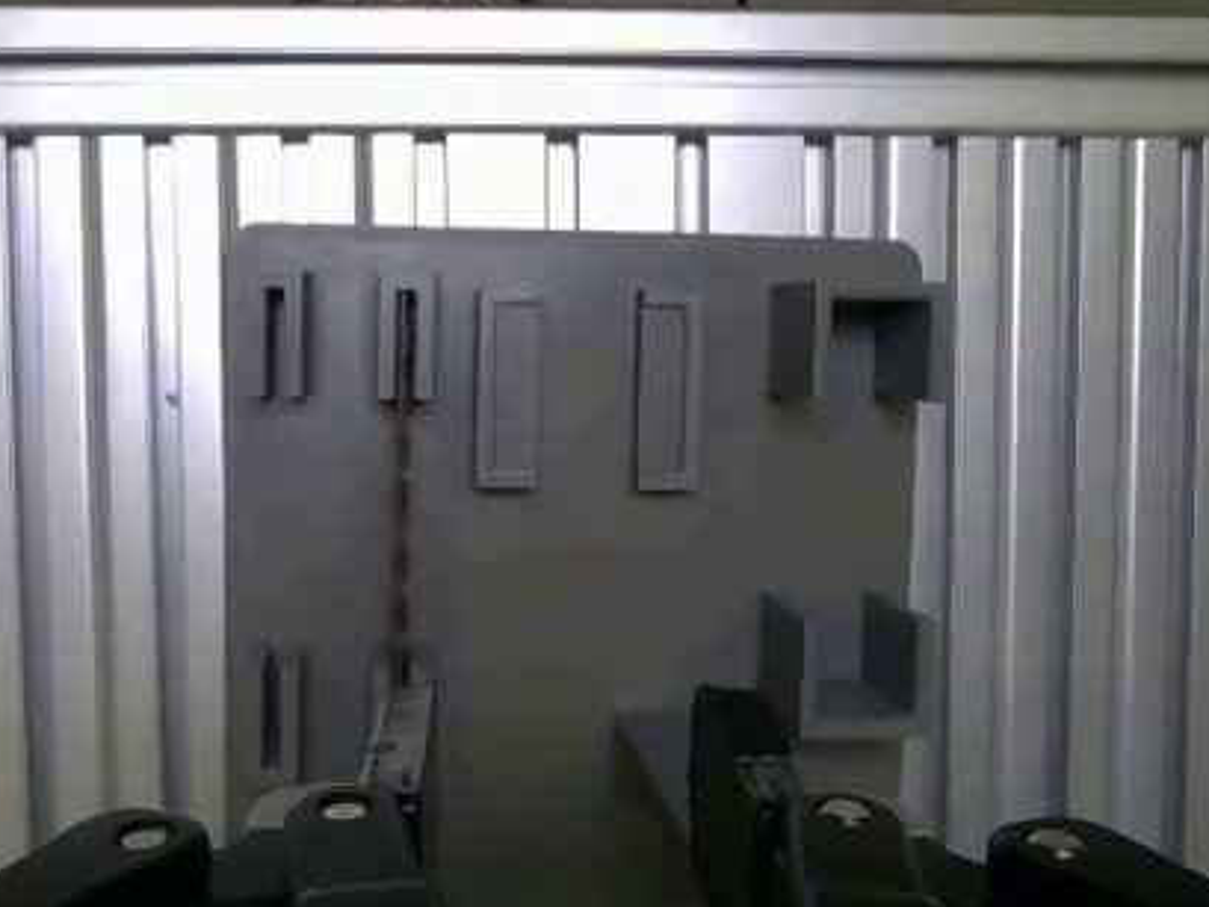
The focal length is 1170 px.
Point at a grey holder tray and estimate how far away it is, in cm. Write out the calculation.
Pixel: (666, 423)
Edges: (228, 580), (896, 595)
Apparent size = sqrt((896 - 228)**2 + (595 - 580)**2) = 668 px
Real size ~ 20.1 cm
Distance from the camera = focal length * real size / apparent size = 1170 * 20.1 / 668 = 35.2 cm
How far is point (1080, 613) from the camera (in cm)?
36.6
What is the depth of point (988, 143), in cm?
35.8
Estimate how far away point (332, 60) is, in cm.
34.3
